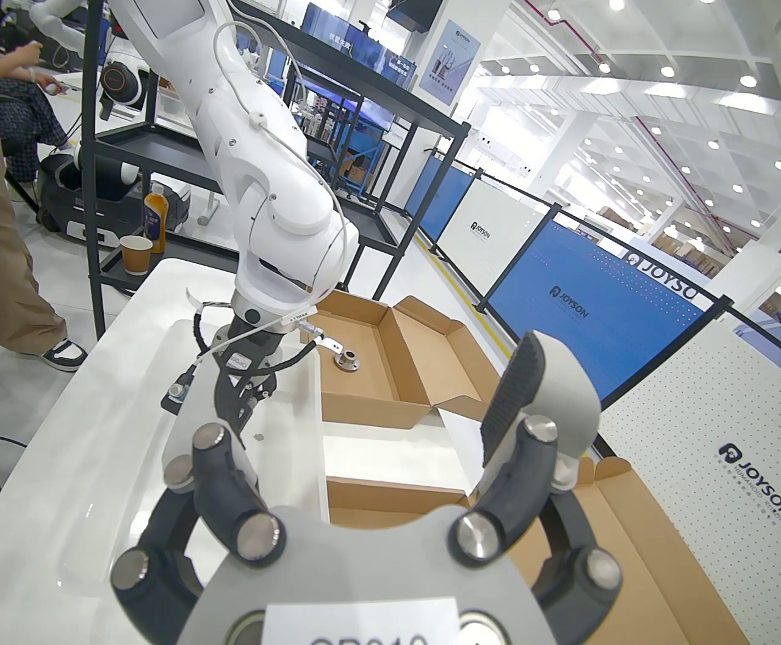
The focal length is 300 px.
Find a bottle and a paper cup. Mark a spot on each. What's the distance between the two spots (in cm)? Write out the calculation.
Bottle: at (155, 204), depth: about 73.6 cm
Paper cup: at (136, 249), depth: about 69.2 cm
Difference across the image: about 12.6 cm
Depth difference = 73.6 - 69.2 = 4.4 cm
Distance = sqrt(difference across the image^2 + depth difference^2) = sqrt(12.6^2 + 4.4^2) = 13.3 cm
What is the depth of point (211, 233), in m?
1.342
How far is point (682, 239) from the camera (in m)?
4.805
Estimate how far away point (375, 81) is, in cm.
59.8
